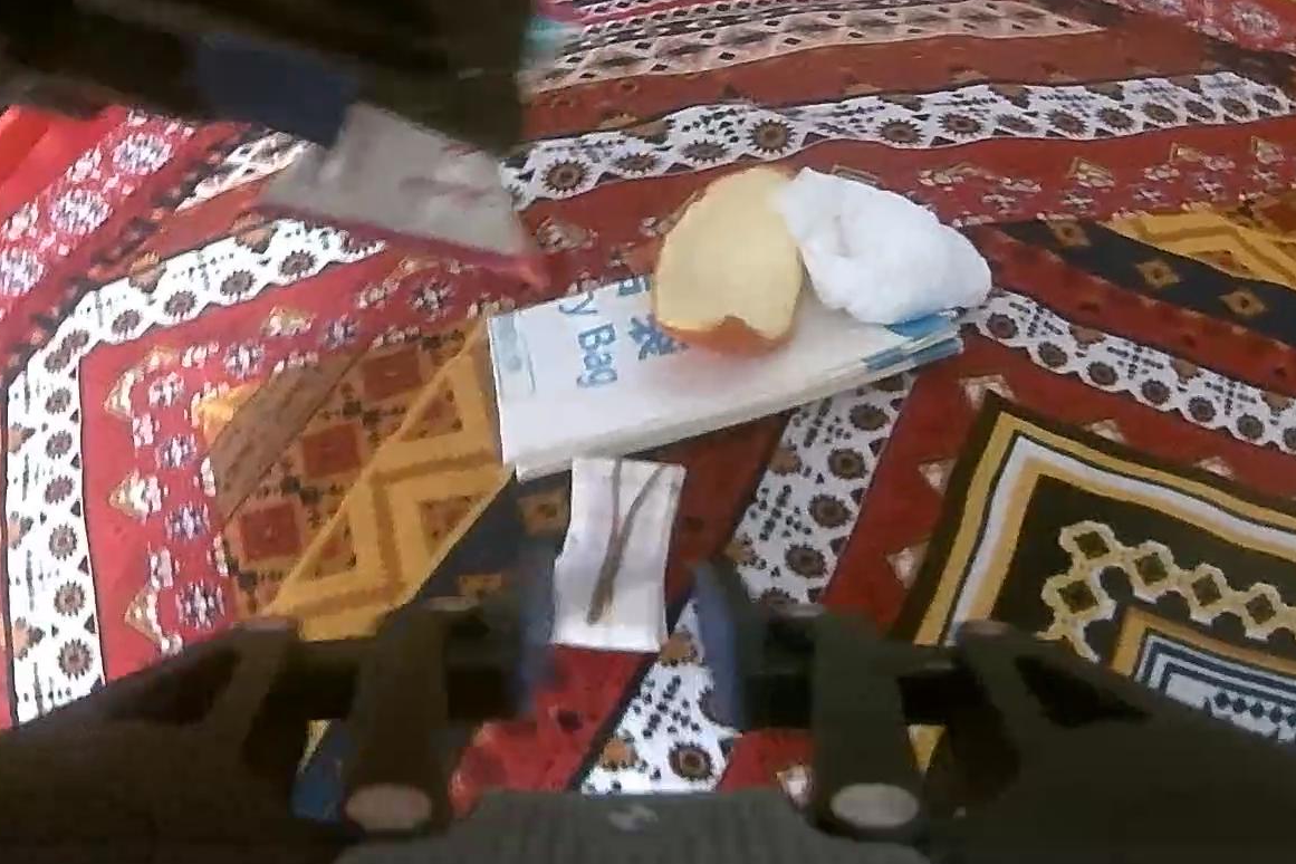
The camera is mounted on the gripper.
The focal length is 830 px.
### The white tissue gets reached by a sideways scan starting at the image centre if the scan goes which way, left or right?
right

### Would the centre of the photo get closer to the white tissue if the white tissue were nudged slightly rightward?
no

